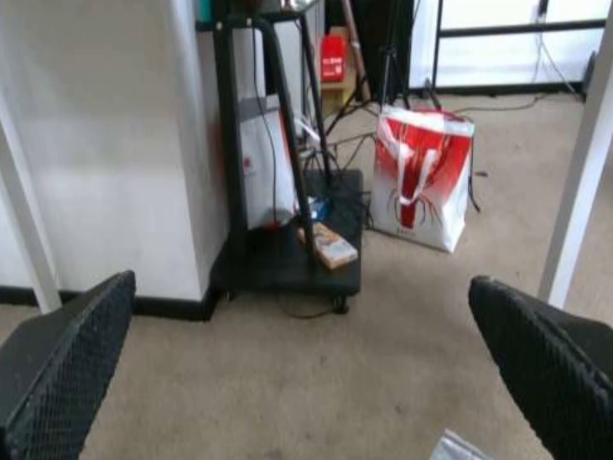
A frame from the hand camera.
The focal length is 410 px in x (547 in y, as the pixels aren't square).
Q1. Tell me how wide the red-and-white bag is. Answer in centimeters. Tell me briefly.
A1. The estimated width of the red-and-white bag is 27.8 cm.

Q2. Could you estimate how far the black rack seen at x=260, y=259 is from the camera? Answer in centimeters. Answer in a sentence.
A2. From where the picture was taken, the black rack seen at x=260, y=259 is about 115.9 cm away.

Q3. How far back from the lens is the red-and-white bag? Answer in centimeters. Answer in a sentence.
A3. The distance between the lens and the red-and-white bag is 120.6 cm.

